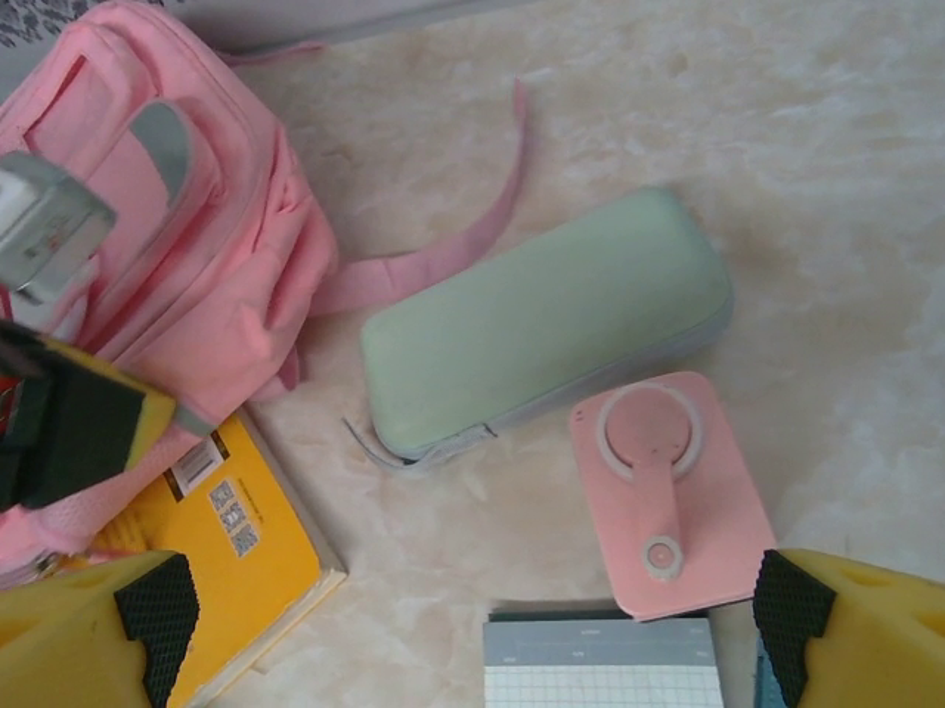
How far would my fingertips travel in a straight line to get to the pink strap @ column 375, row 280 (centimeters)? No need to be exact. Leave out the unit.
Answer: 28
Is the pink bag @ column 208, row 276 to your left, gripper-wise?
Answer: Yes.
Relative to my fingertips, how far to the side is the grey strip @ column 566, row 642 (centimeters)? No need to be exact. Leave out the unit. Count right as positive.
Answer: 4
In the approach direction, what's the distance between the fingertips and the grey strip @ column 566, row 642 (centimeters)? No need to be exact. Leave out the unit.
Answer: 10
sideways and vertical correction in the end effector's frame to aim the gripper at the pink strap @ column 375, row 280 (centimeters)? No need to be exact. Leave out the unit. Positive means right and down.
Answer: (-6, 4)
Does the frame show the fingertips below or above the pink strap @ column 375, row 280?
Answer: Below.
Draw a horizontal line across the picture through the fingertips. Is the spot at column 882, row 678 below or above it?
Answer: Below.
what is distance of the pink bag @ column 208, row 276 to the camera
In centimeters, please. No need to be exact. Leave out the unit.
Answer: 29
